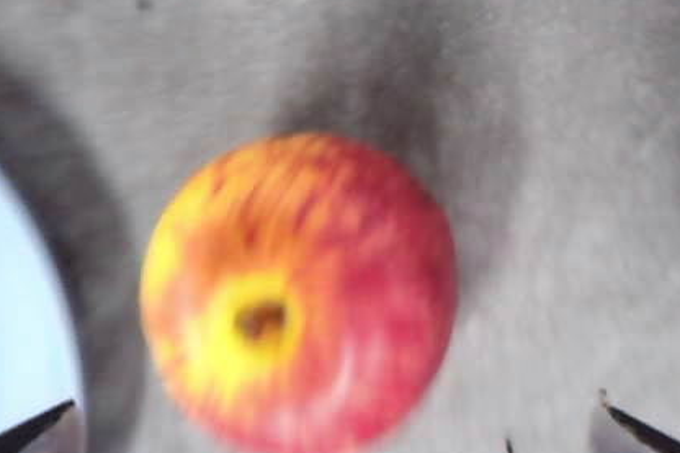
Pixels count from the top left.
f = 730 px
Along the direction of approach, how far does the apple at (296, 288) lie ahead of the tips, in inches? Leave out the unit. 1.0
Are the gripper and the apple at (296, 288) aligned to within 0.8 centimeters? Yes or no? no
